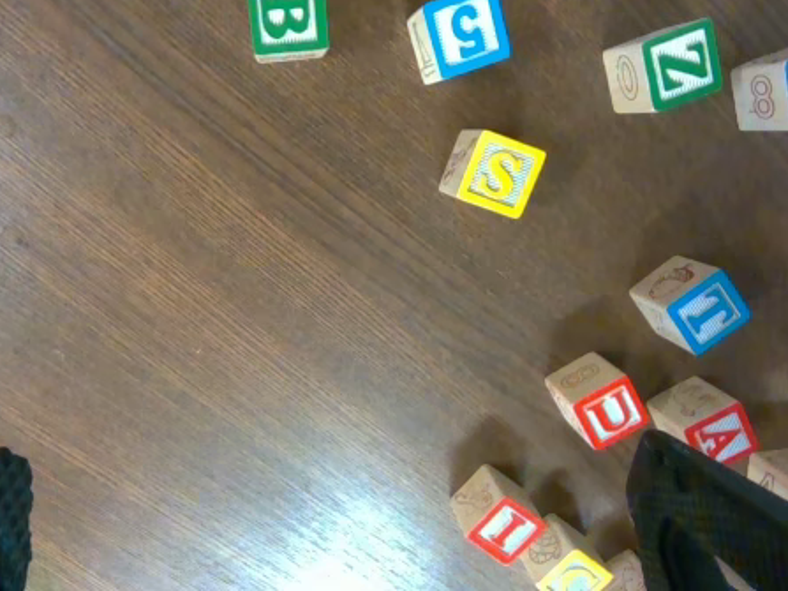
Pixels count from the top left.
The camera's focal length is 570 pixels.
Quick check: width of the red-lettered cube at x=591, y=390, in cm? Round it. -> Something like 3 centimeters.
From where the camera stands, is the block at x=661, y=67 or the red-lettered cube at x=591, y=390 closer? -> The block is in front.
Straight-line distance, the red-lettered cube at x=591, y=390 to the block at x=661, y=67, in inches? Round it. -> Roughly 6 inches.
